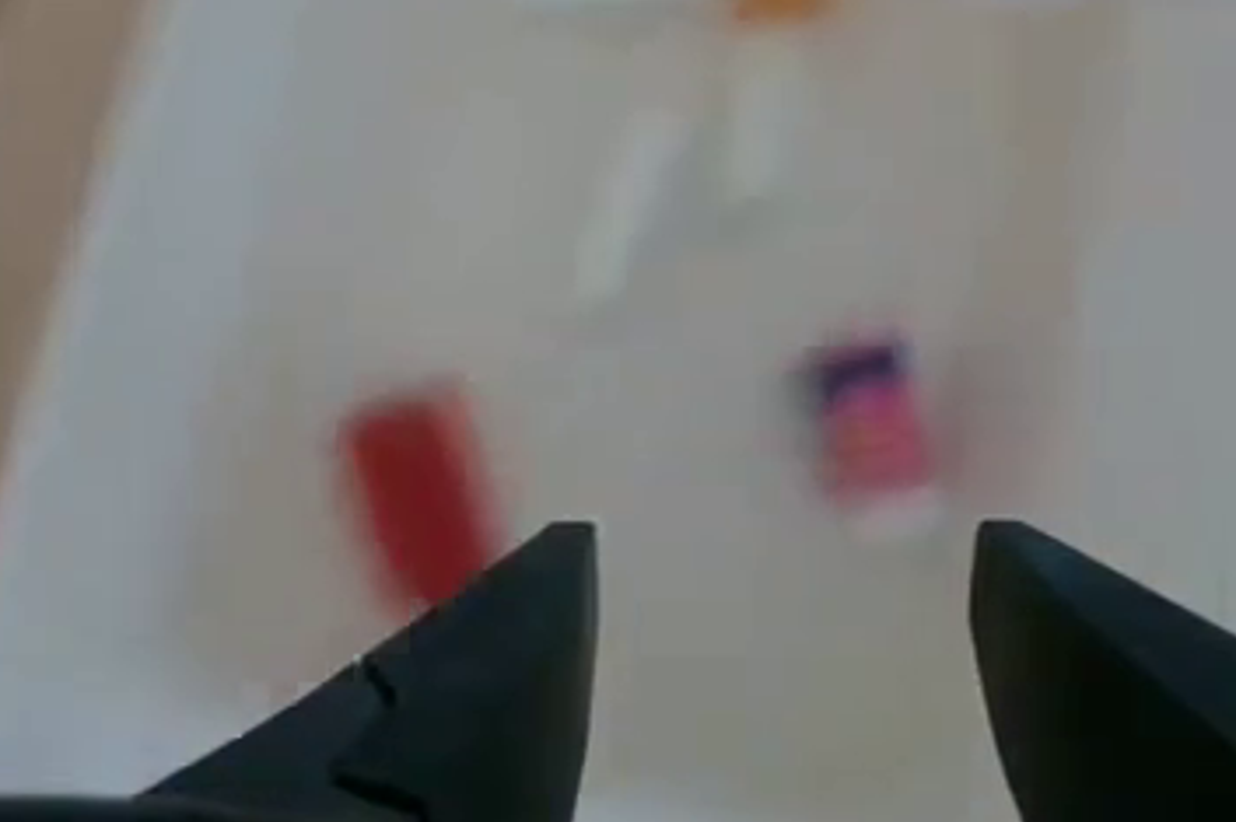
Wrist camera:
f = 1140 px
Prompt: If the pink-purple vial is going to bump into the bottle seen at (418, 480) by moving sideways, it has to move which way in the picture, right or left?
Response: left

Prompt: If I want to set a napkin beside the bottle seen at (418, 480) on the side away from the pink-purple vial, which side of the bottle seen at (418, 480) is that in the image, right or left?
Response: left

